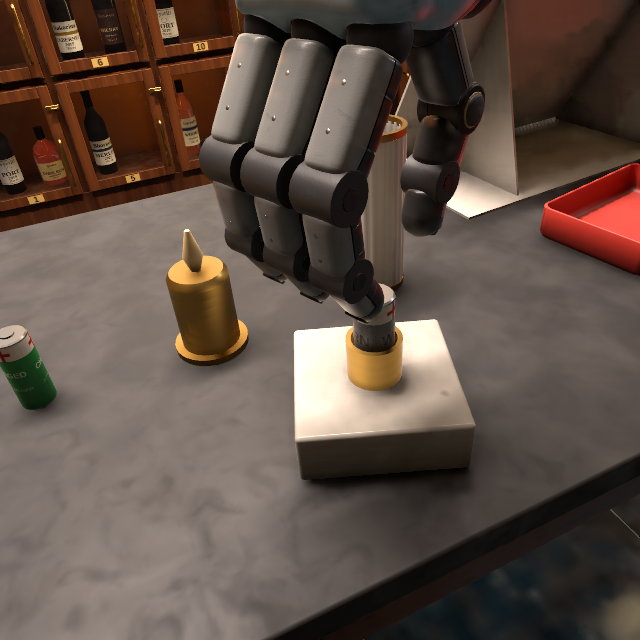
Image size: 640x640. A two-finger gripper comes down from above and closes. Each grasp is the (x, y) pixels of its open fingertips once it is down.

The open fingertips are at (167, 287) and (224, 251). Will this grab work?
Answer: Yes

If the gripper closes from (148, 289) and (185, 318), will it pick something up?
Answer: No

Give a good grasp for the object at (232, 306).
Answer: [[162, 275], [226, 260]]

